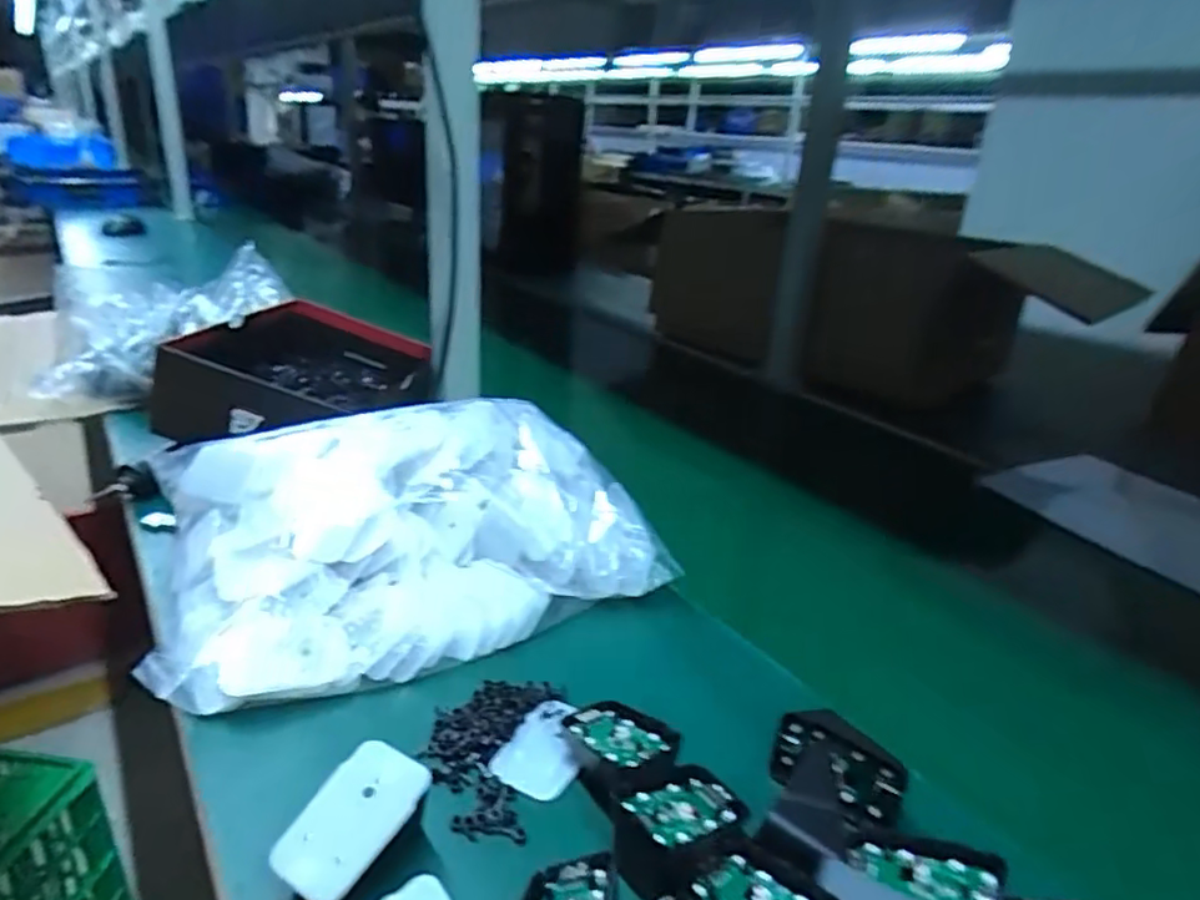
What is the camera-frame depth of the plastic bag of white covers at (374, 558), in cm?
58.0
